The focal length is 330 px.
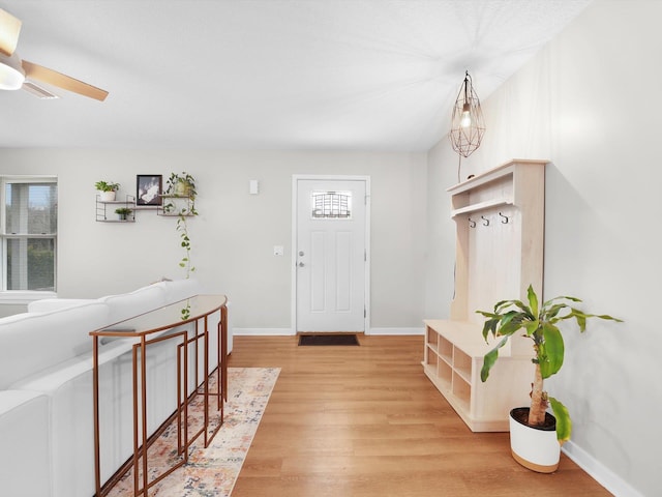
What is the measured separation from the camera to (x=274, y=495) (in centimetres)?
154

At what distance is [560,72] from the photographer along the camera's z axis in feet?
6.33

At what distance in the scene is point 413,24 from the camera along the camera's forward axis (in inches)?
72.0

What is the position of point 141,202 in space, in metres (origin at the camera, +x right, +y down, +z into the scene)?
(-2.41, -0.58, 4.14)

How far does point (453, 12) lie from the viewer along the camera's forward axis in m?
1.74

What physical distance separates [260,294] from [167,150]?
7.20 ft

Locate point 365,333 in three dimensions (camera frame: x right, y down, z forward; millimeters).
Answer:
(453, 1116, 4273)

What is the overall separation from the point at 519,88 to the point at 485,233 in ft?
3.46

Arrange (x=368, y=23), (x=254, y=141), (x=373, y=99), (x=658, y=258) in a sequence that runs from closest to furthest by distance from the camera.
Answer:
1. (x=658, y=258)
2. (x=368, y=23)
3. (x=373, y=99)
4. (x=254, y=141)

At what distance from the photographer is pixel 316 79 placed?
2434 mm

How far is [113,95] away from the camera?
2.71 metres

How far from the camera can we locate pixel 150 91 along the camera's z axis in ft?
8.67

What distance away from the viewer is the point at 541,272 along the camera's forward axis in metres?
2.03

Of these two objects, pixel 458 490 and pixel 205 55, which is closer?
pixel 458 490

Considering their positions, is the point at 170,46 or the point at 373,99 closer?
the point at 170,46

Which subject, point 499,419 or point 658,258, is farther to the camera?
point 499,419

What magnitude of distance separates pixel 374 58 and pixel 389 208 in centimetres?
230

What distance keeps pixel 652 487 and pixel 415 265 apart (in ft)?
9.92

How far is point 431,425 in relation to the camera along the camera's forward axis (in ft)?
7.03

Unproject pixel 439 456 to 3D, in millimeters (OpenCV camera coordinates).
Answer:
(605, 1161, 1829)

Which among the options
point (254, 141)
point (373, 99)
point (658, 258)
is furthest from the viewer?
point (254, 141)

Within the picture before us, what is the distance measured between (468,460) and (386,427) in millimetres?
506

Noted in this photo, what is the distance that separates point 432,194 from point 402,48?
88.5 inches
